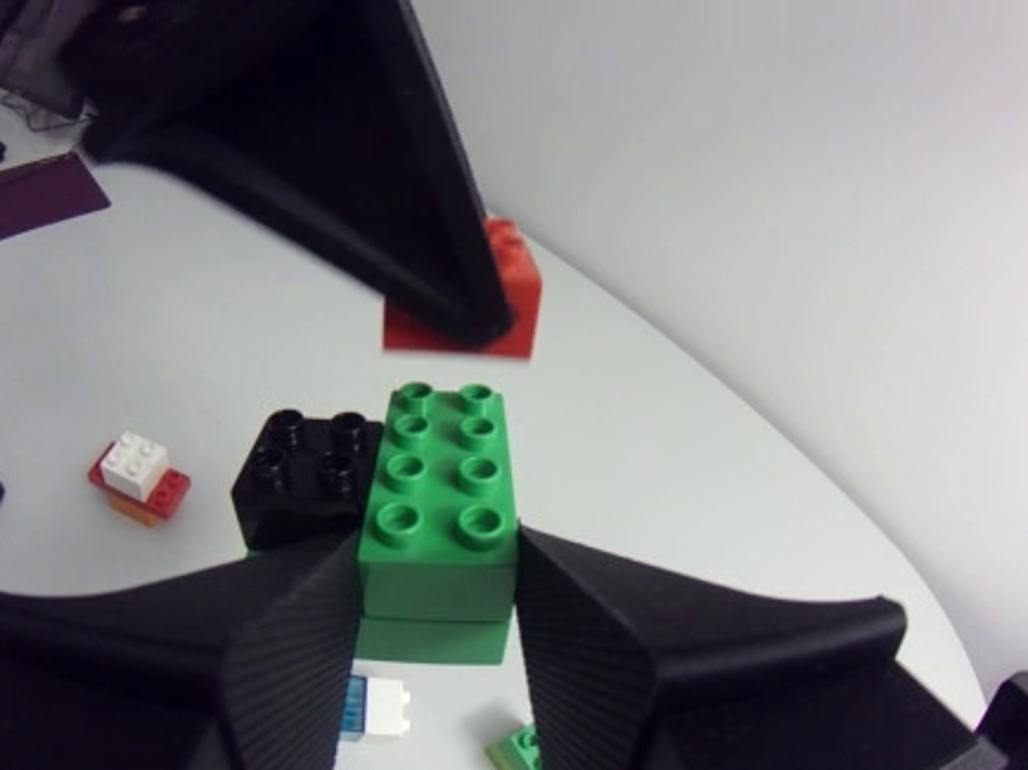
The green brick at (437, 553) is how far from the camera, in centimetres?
9.9 centimetres
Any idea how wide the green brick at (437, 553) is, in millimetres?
29 millimetres
